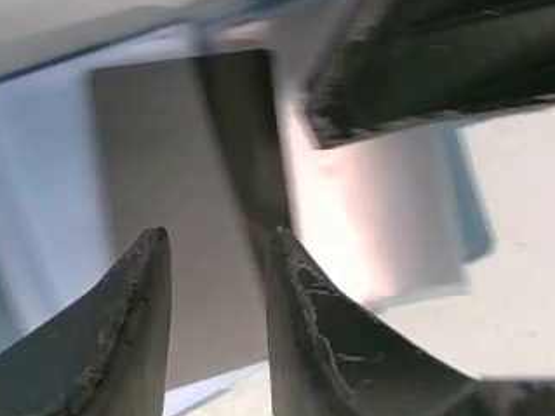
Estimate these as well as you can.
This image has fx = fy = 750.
camera-to-grey card near (153, 148) distance (millimeters) = 190
the spot at pixel (152, 279) vs the spot at pixel (251, 394) closest = spot at pixel (152, 279)
far object the spot at pixel (291, 326) vs the spot at pixel (244, 254) = spot at pixel (244, 254)
3D dist the grey card near (153, 148) to the spot at pixel (227, 315) (millimeters) = 49
the spot at pixel (291, 326) / the spot at pixel (225, 58) distance (millimeters) = 112
measured distance the spot at pixel (251, 394) to the spot at pixel (286, 65) (millimeters) = 97
depth of the spot at pixel (286, 65) (millimeters) = 211
